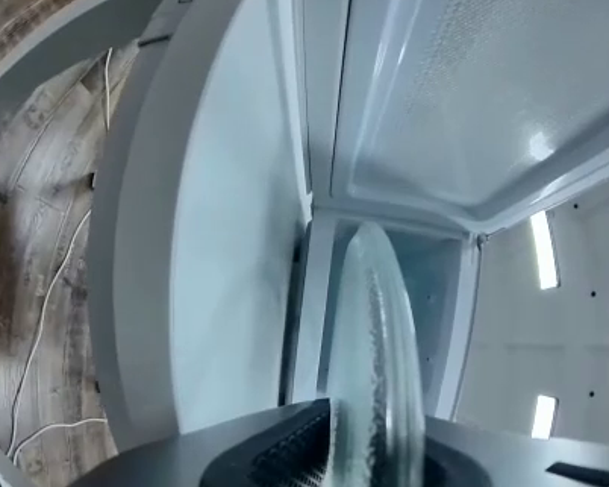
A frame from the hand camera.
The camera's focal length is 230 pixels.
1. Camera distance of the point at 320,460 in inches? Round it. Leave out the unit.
3
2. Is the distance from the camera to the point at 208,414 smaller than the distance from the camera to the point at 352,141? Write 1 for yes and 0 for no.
1
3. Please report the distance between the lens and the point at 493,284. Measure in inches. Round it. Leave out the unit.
114
